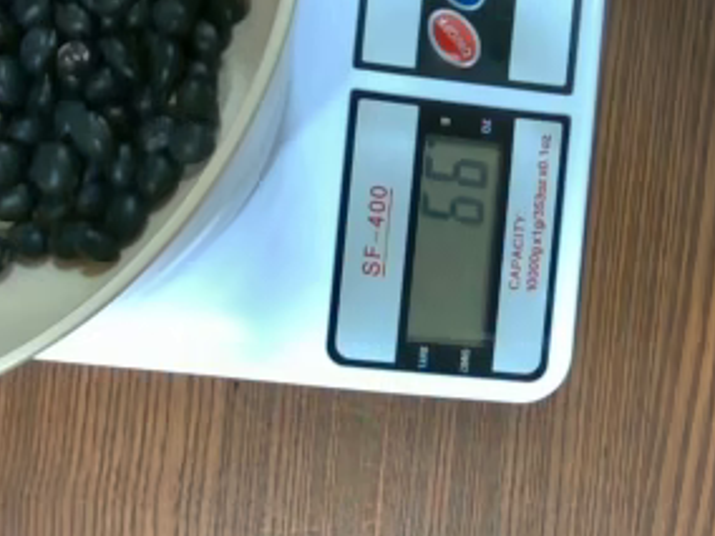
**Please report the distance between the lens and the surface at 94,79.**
17.7cm.

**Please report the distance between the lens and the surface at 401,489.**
21.9cm.

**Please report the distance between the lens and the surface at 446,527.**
21.7cm.

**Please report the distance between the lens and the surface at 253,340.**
20.4cm.

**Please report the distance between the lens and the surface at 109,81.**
17.7cm.

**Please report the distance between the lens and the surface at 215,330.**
20.4cm.

